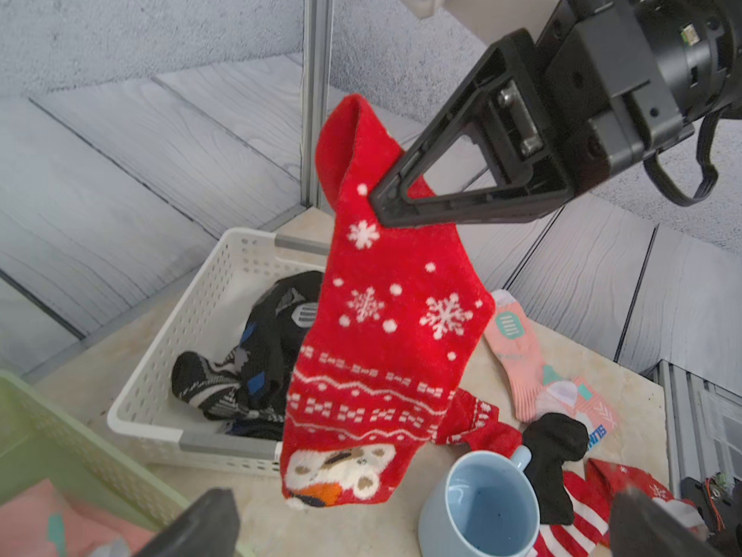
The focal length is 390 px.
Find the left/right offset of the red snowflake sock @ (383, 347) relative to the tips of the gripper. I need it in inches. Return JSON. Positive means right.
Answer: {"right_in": -0.6}
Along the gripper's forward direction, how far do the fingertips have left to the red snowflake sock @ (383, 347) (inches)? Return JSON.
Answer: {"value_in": 4.0}
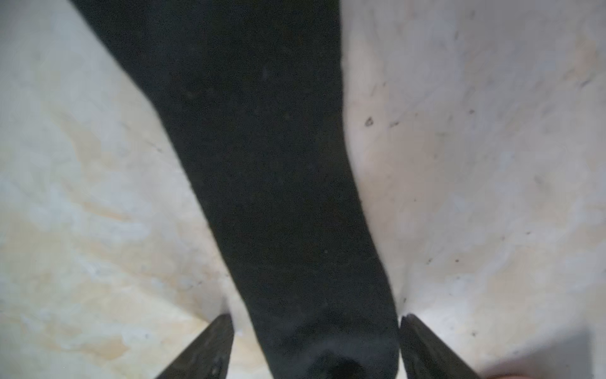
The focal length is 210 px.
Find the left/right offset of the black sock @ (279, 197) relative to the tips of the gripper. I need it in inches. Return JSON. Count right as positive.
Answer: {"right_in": -0.4}
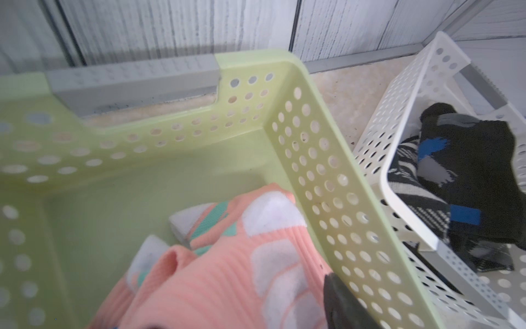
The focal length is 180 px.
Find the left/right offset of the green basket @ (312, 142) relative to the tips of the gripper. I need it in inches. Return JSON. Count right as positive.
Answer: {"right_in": 1.4}
